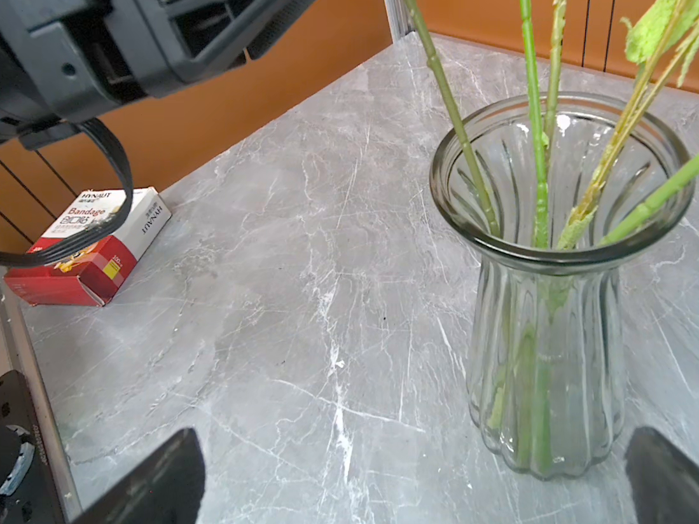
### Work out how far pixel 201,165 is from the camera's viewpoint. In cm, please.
72.3 cm

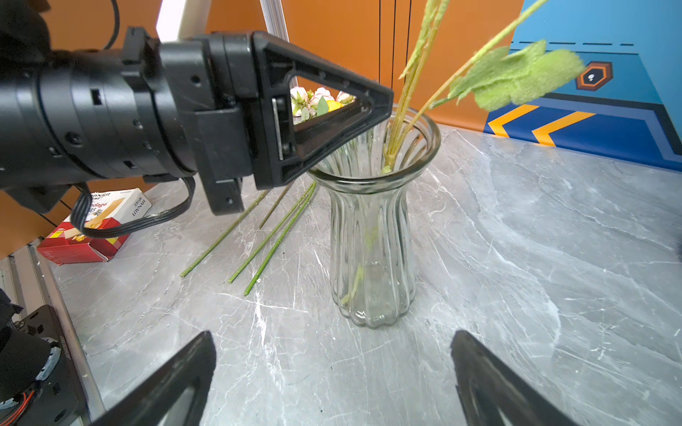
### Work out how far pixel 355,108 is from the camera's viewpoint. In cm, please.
15.4 cm

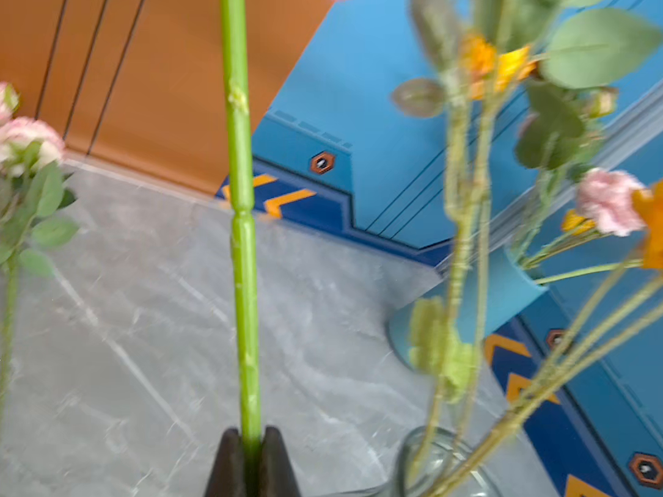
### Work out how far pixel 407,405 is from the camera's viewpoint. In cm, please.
62.9 cm

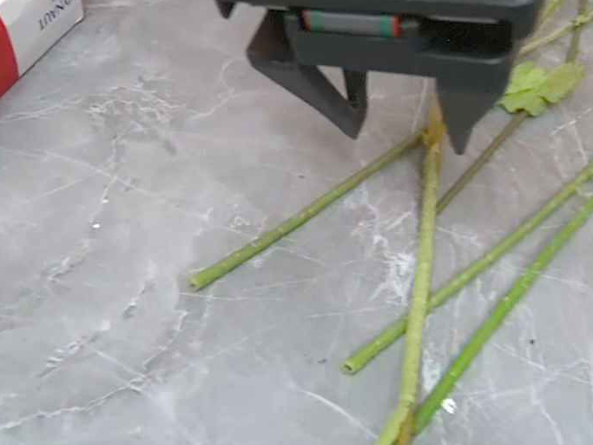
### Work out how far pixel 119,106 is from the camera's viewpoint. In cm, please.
34.8 cm

